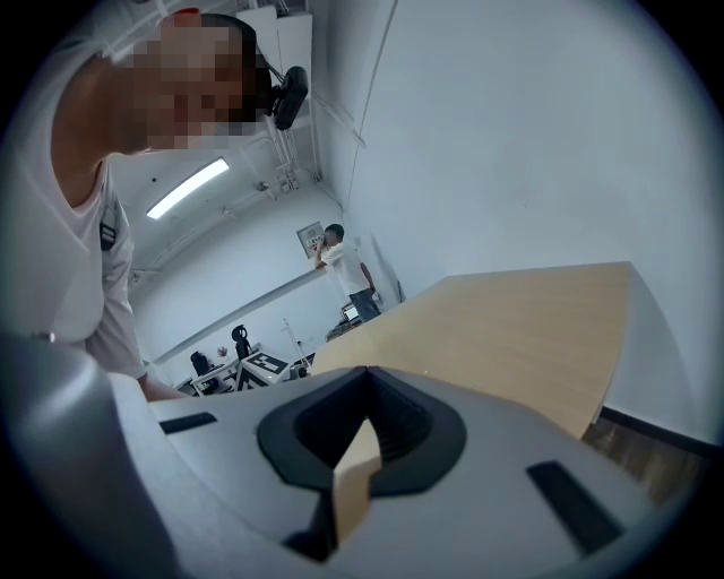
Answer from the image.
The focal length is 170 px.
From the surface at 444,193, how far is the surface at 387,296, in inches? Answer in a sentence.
The vector from the surface at 444,193 to the surface at 387,296 has a length of 86.4in.
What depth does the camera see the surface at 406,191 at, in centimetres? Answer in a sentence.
The distance between the lens and the surface at 406,191 is 108.0cm.
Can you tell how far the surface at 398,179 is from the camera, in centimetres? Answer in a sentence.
The estimated depth of the surface at 398,179 from the camera is 107.6cm.
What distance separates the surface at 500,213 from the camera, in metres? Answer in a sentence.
From where the picture was taken, the surface at 500,213 is about 0.566m away.
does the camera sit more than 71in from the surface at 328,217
yes
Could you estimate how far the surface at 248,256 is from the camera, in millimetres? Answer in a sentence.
Along the camera's viewing axis, the surface at 248,256 is 2665mm out.
